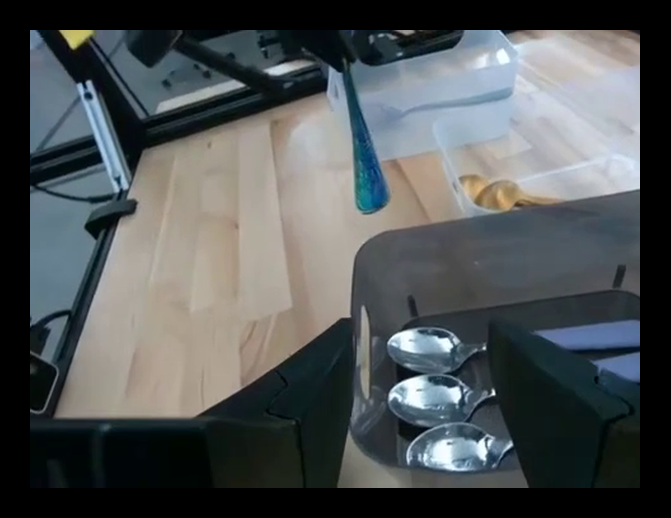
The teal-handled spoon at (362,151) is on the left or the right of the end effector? Left.
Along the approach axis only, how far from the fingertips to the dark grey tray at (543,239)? Approximately 6 in.
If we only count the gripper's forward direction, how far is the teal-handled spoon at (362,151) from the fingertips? Approximately 6 in.
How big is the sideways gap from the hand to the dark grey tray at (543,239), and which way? 3 in right.
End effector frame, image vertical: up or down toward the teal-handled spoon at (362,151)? Up.
